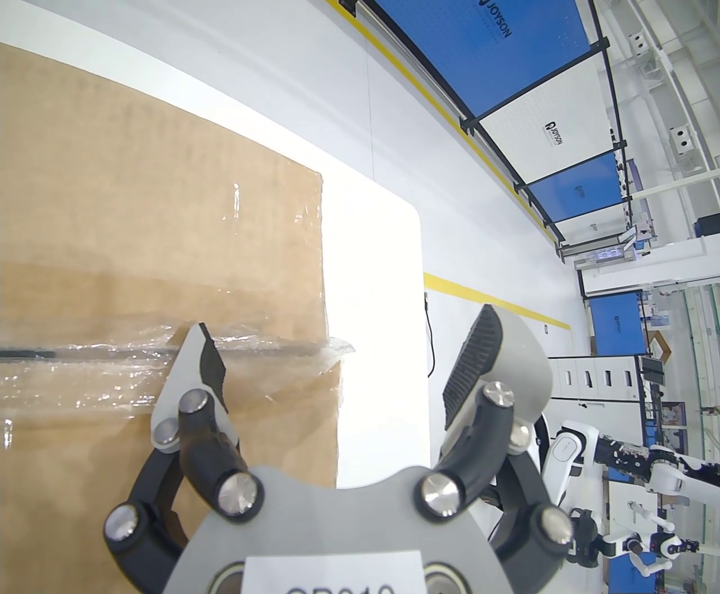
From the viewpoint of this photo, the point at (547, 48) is 171 centimetres away.
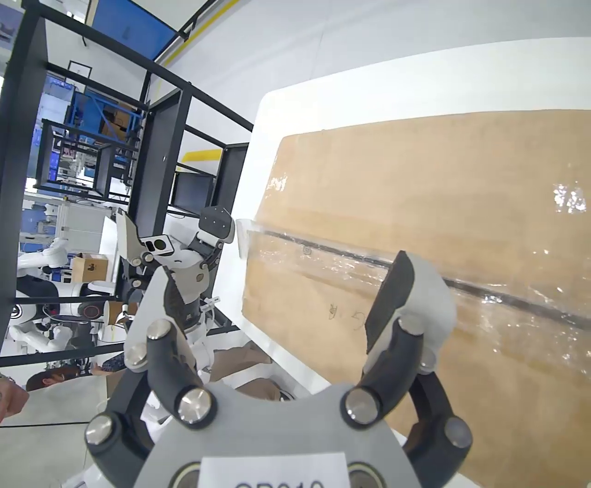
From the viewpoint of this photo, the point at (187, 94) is 59 centimetres away.
